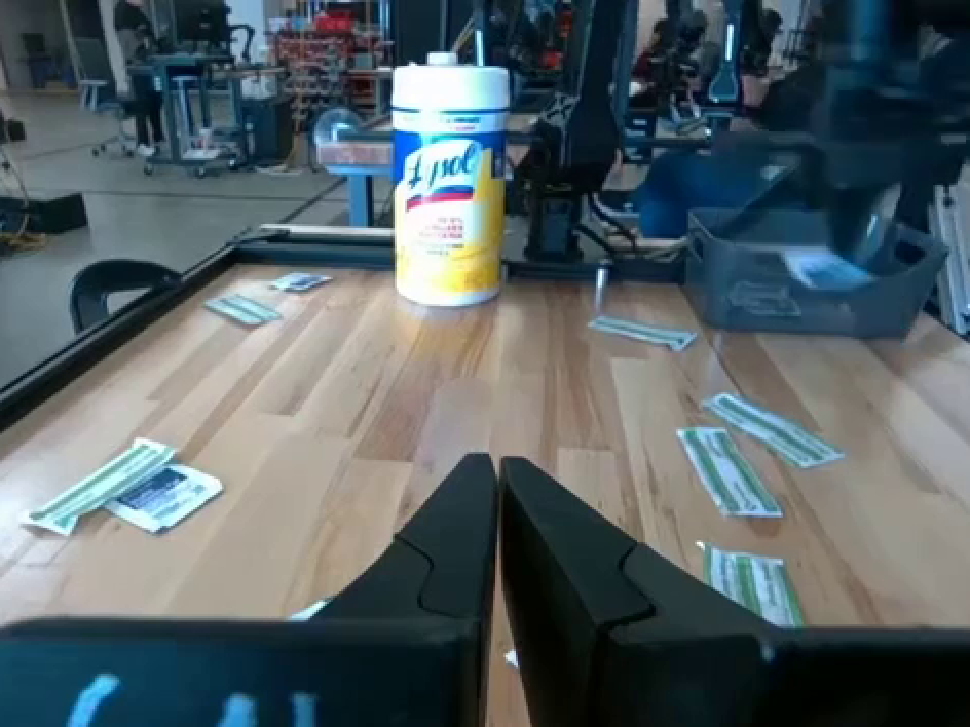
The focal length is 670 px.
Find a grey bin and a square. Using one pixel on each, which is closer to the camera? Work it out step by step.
Grey bin: at (810, 278), depth ≈ 56.0 cm
Square: at (134, 489), depth ≈ 38.2 cm
Depths: 38.2 < 56.0
Closer to the camera: square
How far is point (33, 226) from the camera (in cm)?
355.1
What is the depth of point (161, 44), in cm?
447.8
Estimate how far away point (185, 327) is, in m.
0.59
